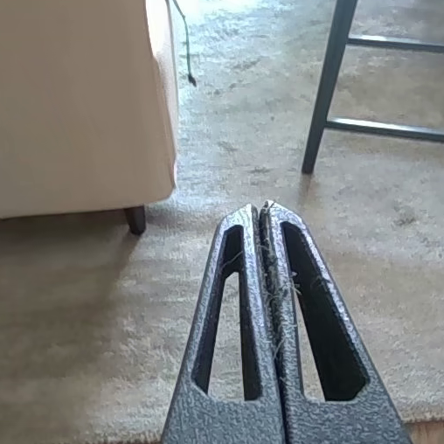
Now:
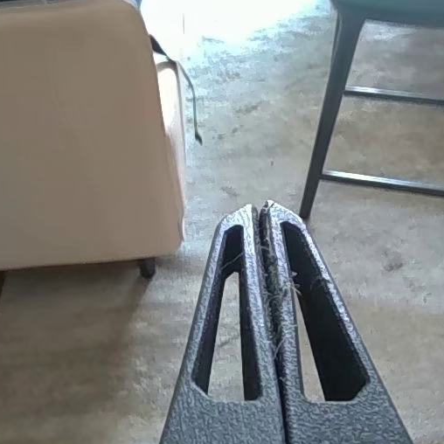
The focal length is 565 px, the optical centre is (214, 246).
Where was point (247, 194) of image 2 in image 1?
[246, 149]
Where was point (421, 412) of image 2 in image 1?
[439, 373]
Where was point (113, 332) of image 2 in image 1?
[98, 291]
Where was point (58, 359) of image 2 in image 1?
[38, 319]
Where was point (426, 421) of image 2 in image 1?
out of view
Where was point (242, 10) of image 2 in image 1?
out of view
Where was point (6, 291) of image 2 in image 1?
out of view
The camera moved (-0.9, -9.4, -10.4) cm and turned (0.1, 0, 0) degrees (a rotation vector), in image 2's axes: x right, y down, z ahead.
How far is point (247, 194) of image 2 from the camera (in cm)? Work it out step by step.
Same point in image 1: (246, 149)
Lens distortion: small
With the camera's turn undone = (246, 149) rotated by (-0.1, 0, 0) degrees = (246, 150)
Parallax in y = 150 − 194 = -44 px
Pixels from centre = 150 − 246 = -96 px
Depth = (focal length × move down − pixels from centre × move ahead) / parallax = (565 × (-9.4) − (-96) × (-10.4)) / (-44) = (-5311 − 998.4) / (-44) = -6309.4 / (-44) = 143.4 cm
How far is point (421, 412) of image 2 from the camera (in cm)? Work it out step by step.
Same point in image 1: (439, 373)
Lens distortion: small
With the camera's turn undone = (439, 373) rotated by (-0.1, 0, 0) degrees = (439, 374)
Parallax in y = 374 − 412 = -38 px
Pixels from centre = 374 − 246 = 128 px
Depth = (focal length × move down − pixels from centre × move ahead) / parallax = (565 × (-9.4) − 128 × (-10.4)) / (-38) = (-5311 − (-1331.2)) / (-38) = -3979.8 / (-38) = 104.7 cm
